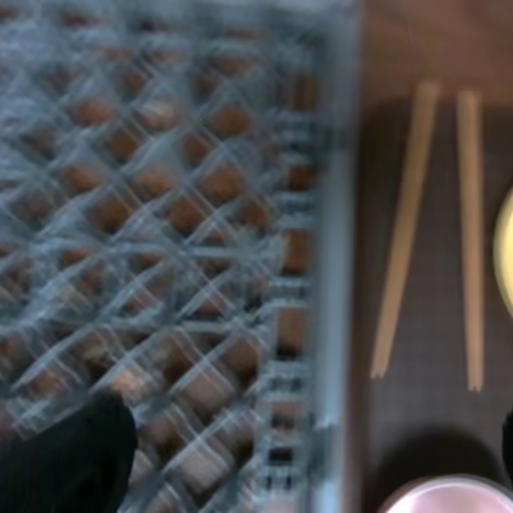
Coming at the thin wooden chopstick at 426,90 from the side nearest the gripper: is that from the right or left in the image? left
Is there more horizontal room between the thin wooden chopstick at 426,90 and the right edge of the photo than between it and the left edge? no
